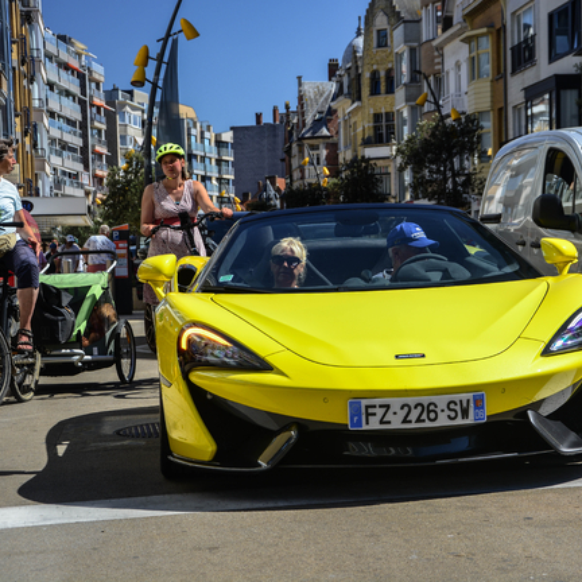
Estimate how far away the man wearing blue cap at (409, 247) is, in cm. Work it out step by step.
Opposite edges: (391, 278), (438, 243)
Actual span ≈ 29.8 cm
Span in pixels = √((438 − 391)² + (278 − 243)²) = 59 px
Focal length ≈ 1150 px
Distance = focal length × actual span / span in pixels = 1150 × 29.8 / 59 = 580.8 cm
